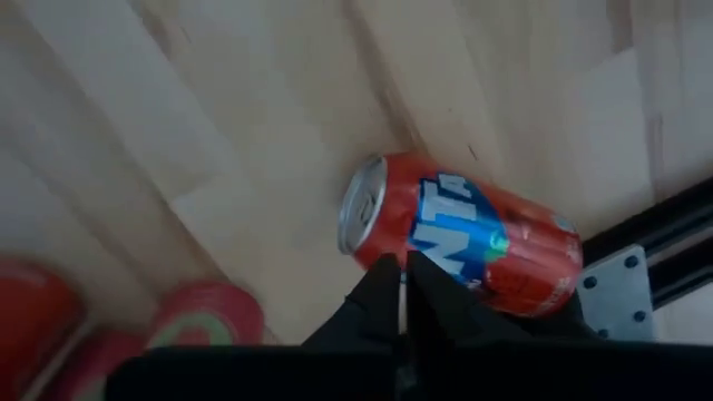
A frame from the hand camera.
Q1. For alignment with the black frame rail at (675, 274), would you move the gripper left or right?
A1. right

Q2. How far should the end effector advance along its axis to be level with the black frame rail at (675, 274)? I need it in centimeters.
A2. 13 centimetres

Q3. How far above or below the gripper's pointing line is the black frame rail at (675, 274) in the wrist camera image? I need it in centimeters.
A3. 8 centimetres down

